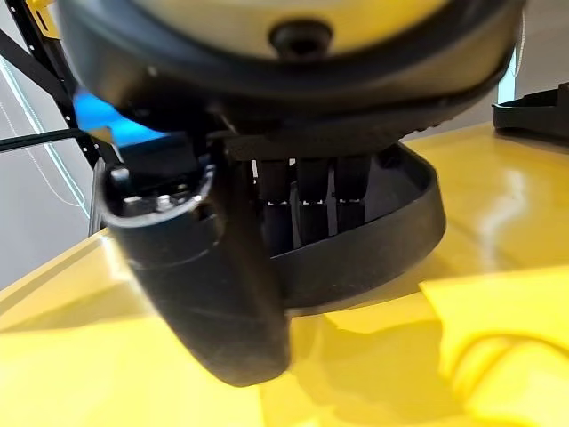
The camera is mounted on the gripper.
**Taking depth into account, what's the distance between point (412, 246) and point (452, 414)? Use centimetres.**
5.2

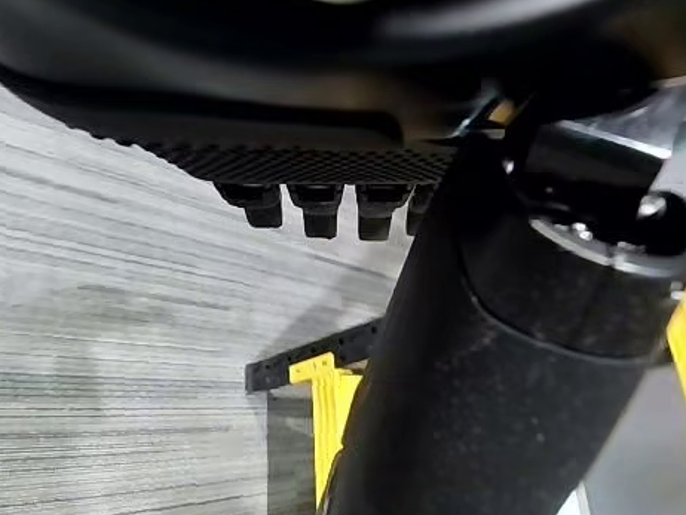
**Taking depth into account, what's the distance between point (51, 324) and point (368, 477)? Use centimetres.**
59.5

